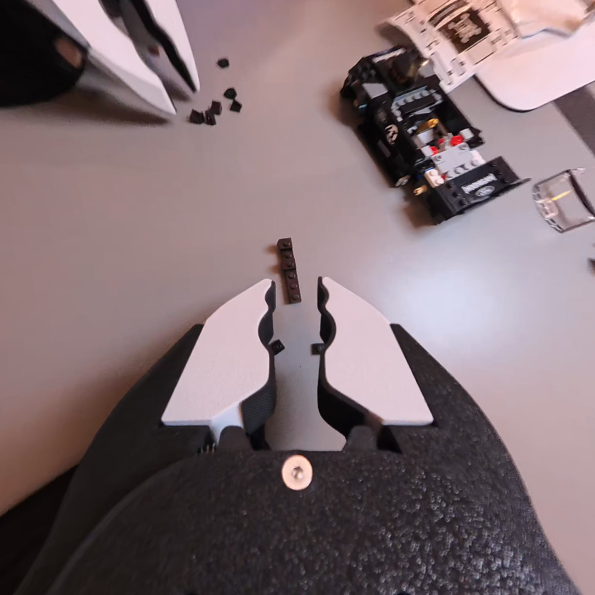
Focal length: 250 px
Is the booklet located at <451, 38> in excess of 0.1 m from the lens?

Yep

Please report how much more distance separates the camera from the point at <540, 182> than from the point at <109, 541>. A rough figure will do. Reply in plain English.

Behind the point at <109, 541>, at a greater camera distance, sits the point at <540, 182>, by 0.18 m.

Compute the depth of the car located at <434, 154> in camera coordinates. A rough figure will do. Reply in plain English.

Seen from the camera, the car located at <434, 154> lies at a depth of 0.19 m.

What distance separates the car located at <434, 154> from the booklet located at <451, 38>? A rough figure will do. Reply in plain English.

The actual distance between the car located at <434, 154> and the booklet located at <451, 38> is close to 0.15 m.

